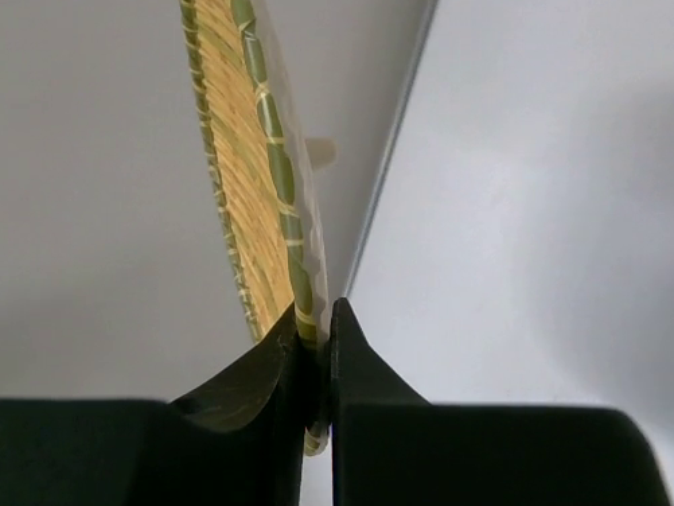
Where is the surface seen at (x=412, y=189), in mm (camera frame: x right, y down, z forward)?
(69, -59, 486)

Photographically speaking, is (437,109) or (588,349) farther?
(437,109)

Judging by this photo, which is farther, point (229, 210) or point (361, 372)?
point (229, 210)

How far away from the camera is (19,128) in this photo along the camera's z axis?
0.44 m

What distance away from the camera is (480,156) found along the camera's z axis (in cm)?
41.3

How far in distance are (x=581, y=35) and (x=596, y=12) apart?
16mm

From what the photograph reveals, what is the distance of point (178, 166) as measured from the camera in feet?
1.65

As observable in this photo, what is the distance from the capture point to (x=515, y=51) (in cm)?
39.2

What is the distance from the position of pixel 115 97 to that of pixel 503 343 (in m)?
0.38

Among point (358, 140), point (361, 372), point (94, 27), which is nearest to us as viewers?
point (361, 372)

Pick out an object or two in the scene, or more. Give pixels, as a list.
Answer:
- plate [253, 150]

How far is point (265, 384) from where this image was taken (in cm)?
8.6

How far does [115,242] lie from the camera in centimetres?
50.2

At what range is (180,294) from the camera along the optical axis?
1.798 ft

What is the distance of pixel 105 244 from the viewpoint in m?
0.50

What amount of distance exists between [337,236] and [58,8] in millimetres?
337

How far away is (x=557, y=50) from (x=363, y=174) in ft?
0.84

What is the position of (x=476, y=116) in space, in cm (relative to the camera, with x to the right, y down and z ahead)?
(11.3, -11.0, 42.1)
